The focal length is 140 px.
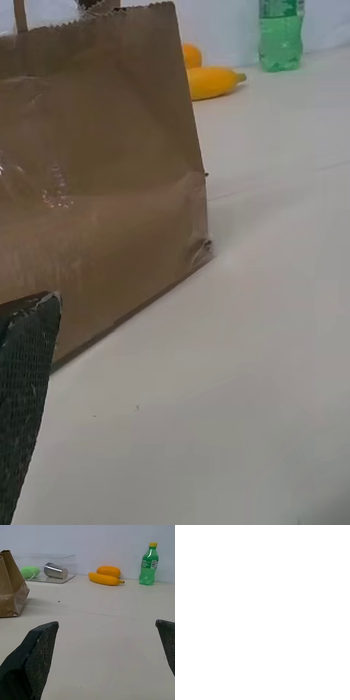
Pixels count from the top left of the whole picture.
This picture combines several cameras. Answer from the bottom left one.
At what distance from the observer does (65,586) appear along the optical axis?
21.55 inches

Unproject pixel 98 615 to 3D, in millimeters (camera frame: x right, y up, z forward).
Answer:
(25, -8, 335)

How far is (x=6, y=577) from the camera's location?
0.287 m

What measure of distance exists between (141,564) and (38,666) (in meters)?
0.609

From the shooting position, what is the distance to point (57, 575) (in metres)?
0.619

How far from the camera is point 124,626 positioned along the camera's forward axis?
0.290 meters

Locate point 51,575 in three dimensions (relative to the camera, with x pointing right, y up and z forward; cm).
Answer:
(-15.5, 15.8, 62.7)

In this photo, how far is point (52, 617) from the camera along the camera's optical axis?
32.4cm

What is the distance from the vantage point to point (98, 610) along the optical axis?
361 mm

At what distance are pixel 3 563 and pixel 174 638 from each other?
1.016ft

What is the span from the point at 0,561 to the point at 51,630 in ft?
0.838

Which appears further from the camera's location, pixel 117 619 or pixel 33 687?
pixel 117 619

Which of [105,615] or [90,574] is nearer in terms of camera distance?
[105,615]

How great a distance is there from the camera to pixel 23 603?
353mm

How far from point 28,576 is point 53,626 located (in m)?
0.590

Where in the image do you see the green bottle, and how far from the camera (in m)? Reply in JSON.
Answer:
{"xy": [148, 564], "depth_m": 0.548}

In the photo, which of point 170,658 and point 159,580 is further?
point 159,580

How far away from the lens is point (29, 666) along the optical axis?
6.1 centimetres
